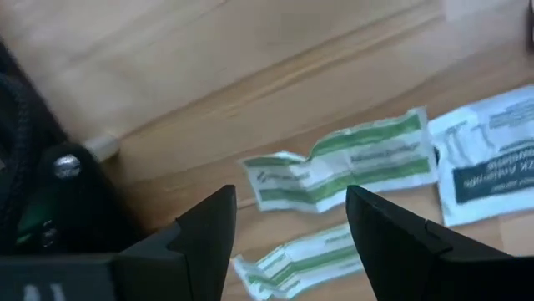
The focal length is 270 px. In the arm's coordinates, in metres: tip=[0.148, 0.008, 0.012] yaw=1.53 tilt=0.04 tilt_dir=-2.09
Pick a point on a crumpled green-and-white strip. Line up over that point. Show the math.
Crumpled green-and-white strip: pixel (342, 168)
Going straight down, the gripper lands at: (291, 180)
Offset right in the picture ≈ 0.023 m
Offset up in the picture ≈ 0.007 m
Picture right, in the arm's axes = (cos(yaw), sin(yaw)) = (cos(1.53), sin(1.53)) = (0.041, 0.999)
Picture up, in the arm's axes = (-sin(yaw), cos(yaw)) = (-0.999, 0.041)
Move = offset right × picture right + offset up × picture up = 0.023 × (0.041, 0.999) + 0.007 × (-0.999, 0.041) = (-0.006, 0.023) m
New position = tip + move = (0.148, 0.008) + (-0.006, 0.023) = (0.142, 0.031) m
Length of the move = √((-0.006)² + 0.023²) = 0.024 m
Lined up to begin with (within 0.02 m)? 0.024 ≥ 0.02, so no
